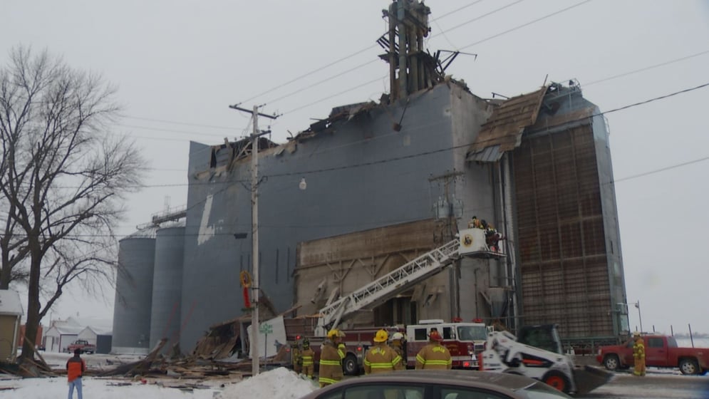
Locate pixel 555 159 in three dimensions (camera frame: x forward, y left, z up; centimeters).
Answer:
(3300, -1132, 227)

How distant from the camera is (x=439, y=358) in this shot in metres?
10.1

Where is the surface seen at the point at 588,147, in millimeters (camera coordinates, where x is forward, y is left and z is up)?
(31781, -12685, 2843)

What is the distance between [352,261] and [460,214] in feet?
24.8

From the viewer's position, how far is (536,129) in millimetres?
34062

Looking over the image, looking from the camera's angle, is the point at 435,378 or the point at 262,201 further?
the point at 262,201

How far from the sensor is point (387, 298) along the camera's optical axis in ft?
91.5

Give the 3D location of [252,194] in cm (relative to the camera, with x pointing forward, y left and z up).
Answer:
(2269, 395, 18)

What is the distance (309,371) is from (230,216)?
1277 inches

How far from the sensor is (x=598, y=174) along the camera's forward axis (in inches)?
1220

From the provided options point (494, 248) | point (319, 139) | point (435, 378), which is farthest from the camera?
point (319, 139)

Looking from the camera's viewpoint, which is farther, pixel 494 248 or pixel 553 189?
pixel 553 189

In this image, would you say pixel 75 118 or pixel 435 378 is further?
pixel 75 118

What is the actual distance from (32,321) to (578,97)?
30.8 m

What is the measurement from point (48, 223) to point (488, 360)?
21561 mm

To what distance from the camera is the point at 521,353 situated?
16172 mm

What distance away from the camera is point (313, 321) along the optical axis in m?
29.4

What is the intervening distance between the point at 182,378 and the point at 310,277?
607 inches

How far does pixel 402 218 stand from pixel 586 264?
33.6 feet

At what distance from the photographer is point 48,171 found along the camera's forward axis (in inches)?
1085

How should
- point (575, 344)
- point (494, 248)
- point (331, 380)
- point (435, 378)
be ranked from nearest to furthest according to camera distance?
point (435, 378)
point (331, 380)
point (494, 248)
point (575, 344)

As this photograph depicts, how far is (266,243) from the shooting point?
4238 centimetres

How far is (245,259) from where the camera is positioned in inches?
1732
